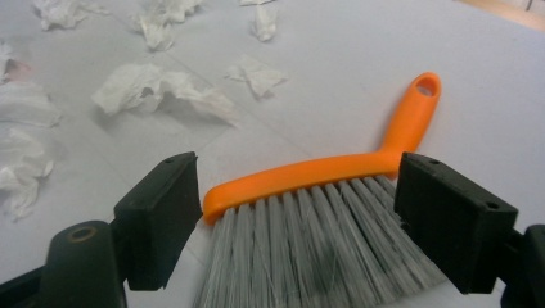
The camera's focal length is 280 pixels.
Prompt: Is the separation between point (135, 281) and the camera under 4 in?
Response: Yes.

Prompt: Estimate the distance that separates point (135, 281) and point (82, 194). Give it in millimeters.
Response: Around 119 mm.

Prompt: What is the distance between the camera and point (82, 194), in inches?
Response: Around 6.2 in.

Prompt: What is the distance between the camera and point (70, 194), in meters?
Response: Around 0.158 m.

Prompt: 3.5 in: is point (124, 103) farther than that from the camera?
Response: Yes.

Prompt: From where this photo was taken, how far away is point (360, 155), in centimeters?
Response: Around 16.3 cm.

